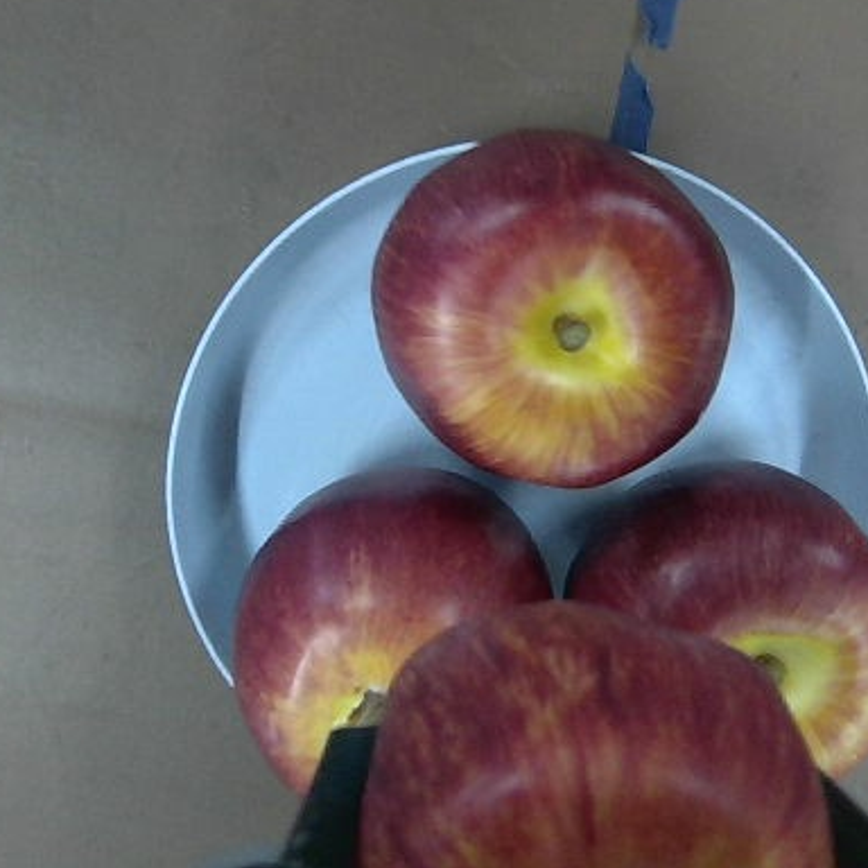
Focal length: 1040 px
estimated width of the dark apple at pixel (554, 285) (millimetres) = 76
